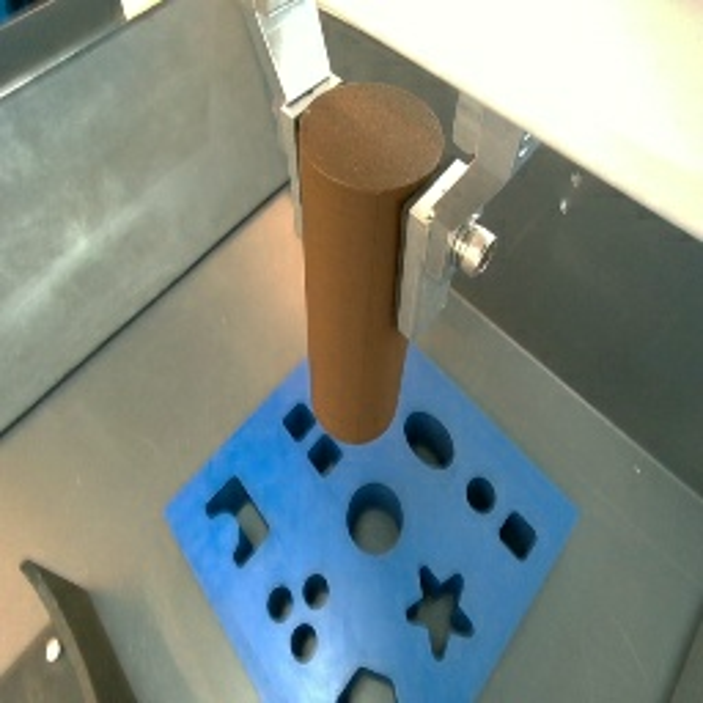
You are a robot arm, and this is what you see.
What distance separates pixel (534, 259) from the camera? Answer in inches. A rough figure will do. 15 inches
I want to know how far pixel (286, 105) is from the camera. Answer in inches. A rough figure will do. 5 inches
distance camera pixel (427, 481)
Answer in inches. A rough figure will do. 13 inches
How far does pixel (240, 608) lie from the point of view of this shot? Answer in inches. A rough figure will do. 12 inches
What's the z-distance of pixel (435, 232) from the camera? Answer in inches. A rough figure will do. 4 inches
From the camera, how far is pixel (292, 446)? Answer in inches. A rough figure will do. 14 inches
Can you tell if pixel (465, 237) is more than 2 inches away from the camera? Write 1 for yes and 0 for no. 1
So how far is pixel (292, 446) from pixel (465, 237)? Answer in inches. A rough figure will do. 11 inches
